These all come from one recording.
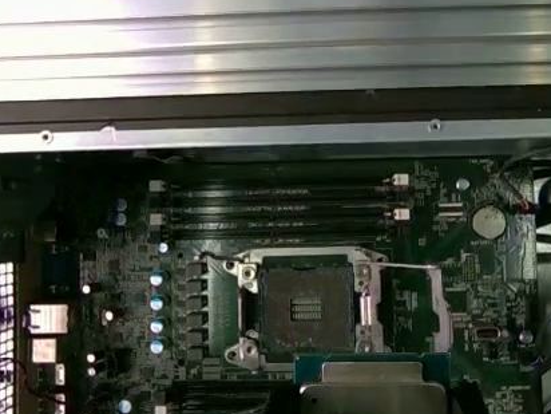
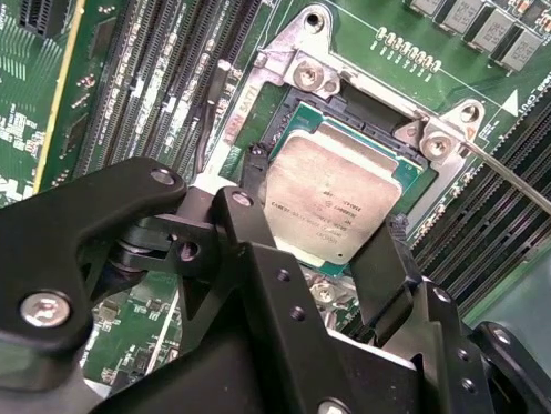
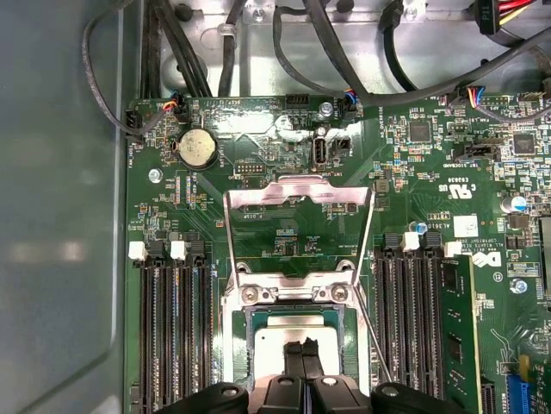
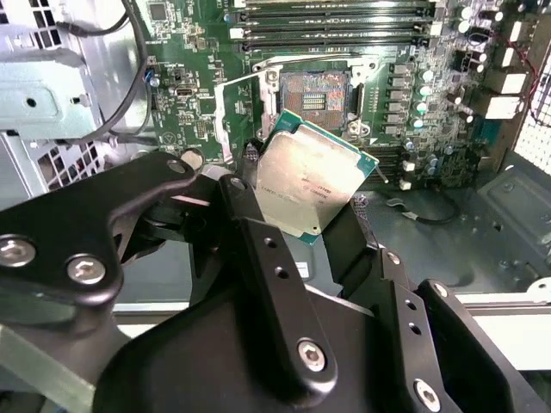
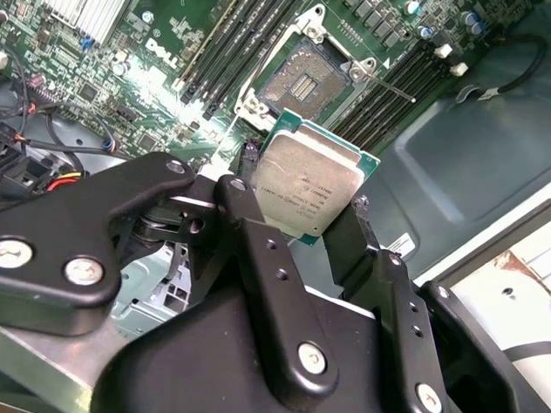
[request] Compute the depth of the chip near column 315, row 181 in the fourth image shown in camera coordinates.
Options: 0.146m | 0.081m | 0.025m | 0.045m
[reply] 0.146m
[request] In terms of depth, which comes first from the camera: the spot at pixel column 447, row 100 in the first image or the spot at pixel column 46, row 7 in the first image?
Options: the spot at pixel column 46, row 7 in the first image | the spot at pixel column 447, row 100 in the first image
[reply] the spot at pixel column 447, row 100 in the first image
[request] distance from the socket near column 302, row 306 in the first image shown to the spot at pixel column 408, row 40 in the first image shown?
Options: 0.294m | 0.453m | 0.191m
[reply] 0.191m
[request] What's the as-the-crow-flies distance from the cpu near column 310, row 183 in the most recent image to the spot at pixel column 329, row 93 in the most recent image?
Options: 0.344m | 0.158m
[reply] 0.158m
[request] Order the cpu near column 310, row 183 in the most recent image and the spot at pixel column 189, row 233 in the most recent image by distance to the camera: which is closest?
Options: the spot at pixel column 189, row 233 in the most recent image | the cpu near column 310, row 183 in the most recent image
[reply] the spot at pixel column 189, row 233 in the most recent image
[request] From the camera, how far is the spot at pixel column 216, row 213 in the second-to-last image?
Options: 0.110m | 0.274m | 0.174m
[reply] 0.110m
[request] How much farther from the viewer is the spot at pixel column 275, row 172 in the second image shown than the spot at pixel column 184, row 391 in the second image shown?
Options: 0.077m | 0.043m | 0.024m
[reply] 0.077m
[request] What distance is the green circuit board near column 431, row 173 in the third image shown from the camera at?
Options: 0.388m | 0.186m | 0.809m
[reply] 0.186m
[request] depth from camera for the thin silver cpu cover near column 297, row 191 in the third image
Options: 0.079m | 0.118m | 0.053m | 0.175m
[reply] 0.175m
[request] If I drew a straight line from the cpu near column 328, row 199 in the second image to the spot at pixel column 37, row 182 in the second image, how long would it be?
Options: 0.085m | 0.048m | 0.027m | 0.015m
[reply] 0.085m
